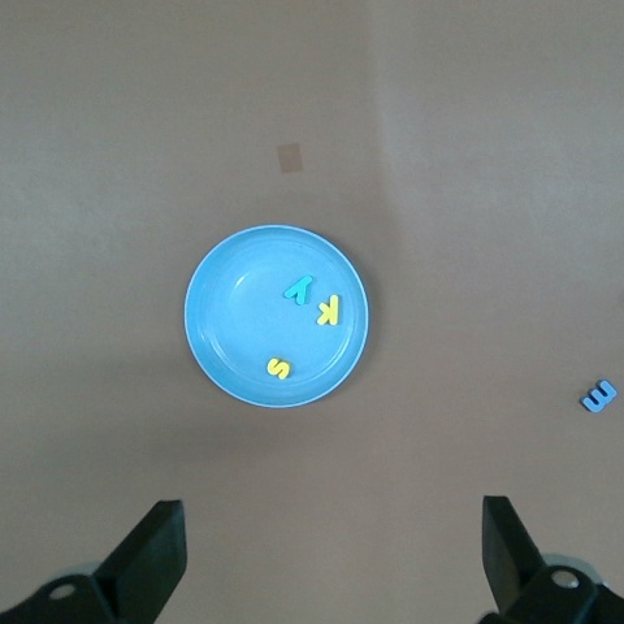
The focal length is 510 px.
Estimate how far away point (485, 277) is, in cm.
56.3
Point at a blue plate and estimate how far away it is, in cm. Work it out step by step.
Location: (261, 291)
Opposite edges: (185, 316), (368, 316)
Size in pixels = 368 - 185 = 183 px
Actual size ≈ 19.8 cm
Distance from the camera = focal length * actual size / size in pixels = 510 * 19.8 / 183 = 55.2 cm
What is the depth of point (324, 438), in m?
0.584
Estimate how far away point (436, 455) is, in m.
0.588
